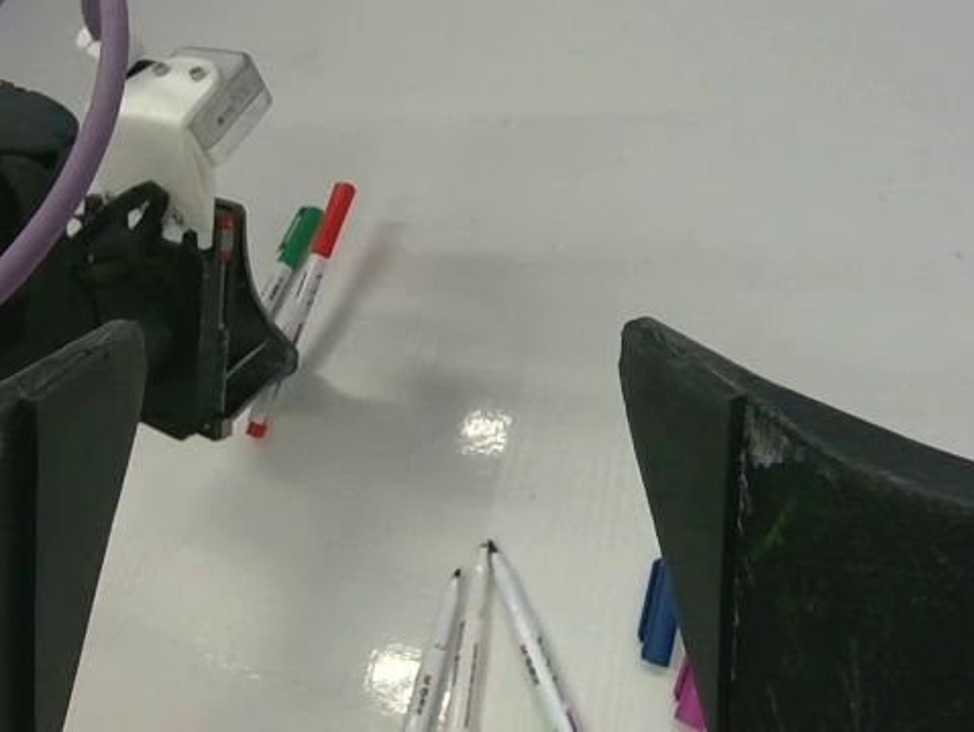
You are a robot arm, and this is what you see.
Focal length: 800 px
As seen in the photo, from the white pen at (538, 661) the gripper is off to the left.
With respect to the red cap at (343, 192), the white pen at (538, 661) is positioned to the right in the frame.
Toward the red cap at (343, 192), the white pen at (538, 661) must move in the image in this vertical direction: up.
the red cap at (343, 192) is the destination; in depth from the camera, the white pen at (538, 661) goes farther
